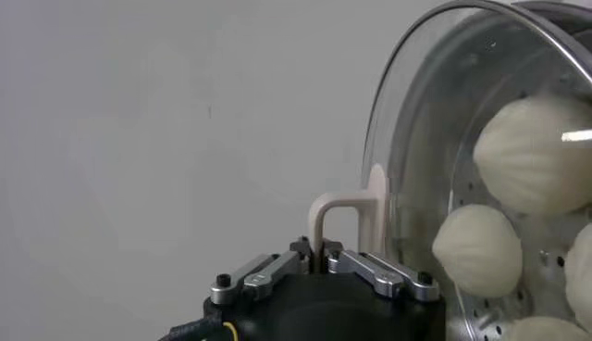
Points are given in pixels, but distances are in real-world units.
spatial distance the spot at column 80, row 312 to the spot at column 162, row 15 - 50.8 centimetres
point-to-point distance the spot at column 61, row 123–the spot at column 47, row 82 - 7.2 centimetres
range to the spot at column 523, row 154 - 18.0 centimetres
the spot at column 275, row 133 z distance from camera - 48.8 centimetres
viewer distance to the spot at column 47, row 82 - 49.6 centimetres
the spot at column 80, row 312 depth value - 50.2 centimetres
